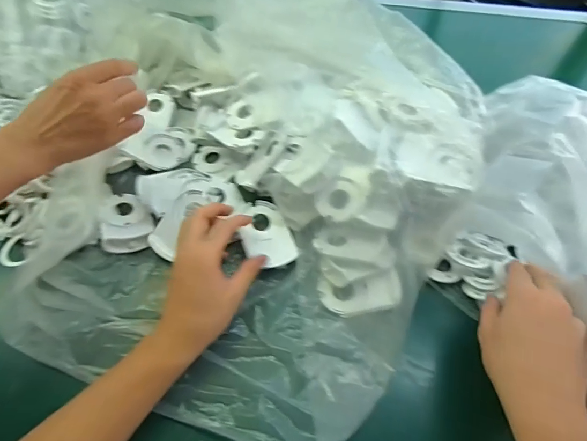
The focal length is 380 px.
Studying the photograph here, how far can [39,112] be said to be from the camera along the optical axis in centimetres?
32.2

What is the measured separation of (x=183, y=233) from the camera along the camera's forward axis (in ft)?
1.280

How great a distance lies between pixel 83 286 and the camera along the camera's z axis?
0.407 metres

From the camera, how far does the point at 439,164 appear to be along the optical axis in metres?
0.431

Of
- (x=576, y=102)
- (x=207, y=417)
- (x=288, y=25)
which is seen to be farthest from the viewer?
(x=288, y=25)

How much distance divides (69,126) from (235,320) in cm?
24.8

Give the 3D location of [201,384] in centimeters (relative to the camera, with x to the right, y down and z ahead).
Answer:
(-8.9, 15.5, 36.9)

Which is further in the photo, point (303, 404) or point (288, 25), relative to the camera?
point (288, 25)

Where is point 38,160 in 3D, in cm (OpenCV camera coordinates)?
(-22.6, -5.3, 32.0)

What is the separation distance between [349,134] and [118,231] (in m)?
0.287

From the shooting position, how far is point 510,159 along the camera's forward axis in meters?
0.401

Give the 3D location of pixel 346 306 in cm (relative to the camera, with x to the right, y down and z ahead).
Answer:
(5.4, 8.9, 40.8)

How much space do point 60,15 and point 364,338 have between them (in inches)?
25.80

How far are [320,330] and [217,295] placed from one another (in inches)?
4.63

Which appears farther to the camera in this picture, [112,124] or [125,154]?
[125,154]

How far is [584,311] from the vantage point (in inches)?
13.04

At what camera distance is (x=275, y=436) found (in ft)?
1.095

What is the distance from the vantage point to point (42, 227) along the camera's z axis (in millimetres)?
437

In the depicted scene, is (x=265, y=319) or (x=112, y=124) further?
(x=265, y=319)

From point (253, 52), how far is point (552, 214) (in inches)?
15.71

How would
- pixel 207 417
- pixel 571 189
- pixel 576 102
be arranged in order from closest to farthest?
pixel 207 417 → pixel 571 189 → pixel 576 102

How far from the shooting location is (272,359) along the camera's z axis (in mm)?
385

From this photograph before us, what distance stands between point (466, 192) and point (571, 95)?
18.0 cm
